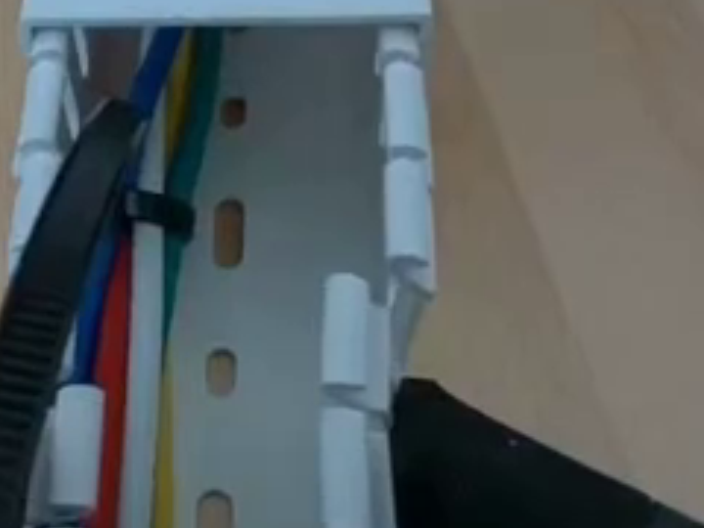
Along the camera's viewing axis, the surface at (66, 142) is 0.102 meters out.
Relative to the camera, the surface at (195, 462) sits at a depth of 0.131 meters.
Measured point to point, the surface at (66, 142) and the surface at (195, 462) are 0.051 meters apart.
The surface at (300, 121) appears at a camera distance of 0.160 meters.
